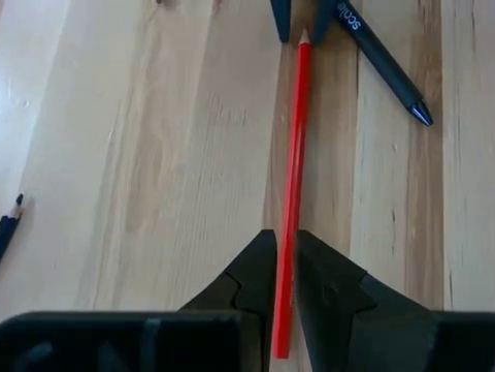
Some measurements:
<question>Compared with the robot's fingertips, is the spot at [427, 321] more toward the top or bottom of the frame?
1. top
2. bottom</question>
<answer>2</answer>
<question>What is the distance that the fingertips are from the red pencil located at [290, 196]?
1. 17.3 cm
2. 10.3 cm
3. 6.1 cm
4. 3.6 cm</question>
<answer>3</answer>
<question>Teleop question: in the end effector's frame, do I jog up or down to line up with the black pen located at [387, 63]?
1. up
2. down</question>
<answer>1</answer>
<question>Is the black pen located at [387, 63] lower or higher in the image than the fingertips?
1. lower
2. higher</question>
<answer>2</answer>
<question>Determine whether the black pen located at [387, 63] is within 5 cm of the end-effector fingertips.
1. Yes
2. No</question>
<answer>2</answer>
